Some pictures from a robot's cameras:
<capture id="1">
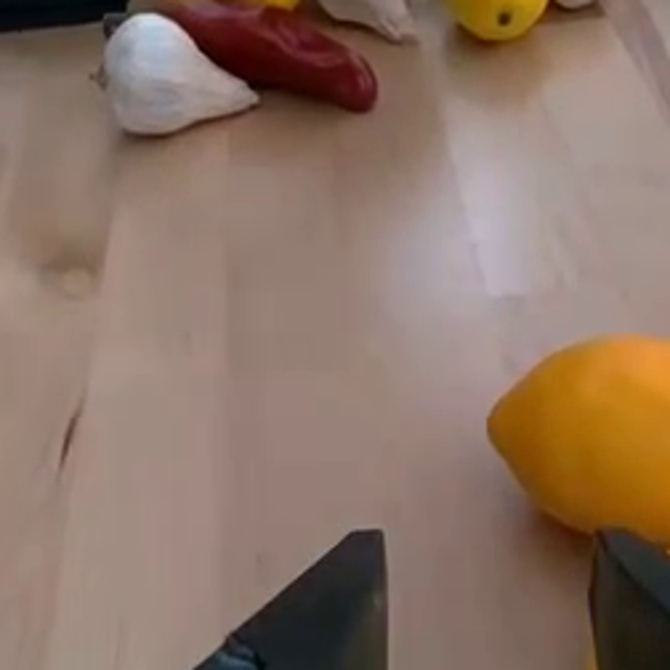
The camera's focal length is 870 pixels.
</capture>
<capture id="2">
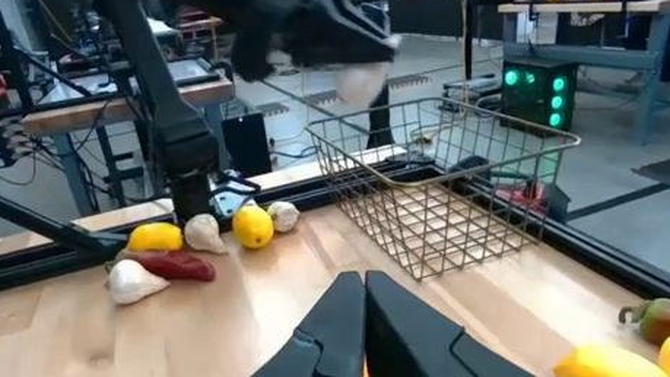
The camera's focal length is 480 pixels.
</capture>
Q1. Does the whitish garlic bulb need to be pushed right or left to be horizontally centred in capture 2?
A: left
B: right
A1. B

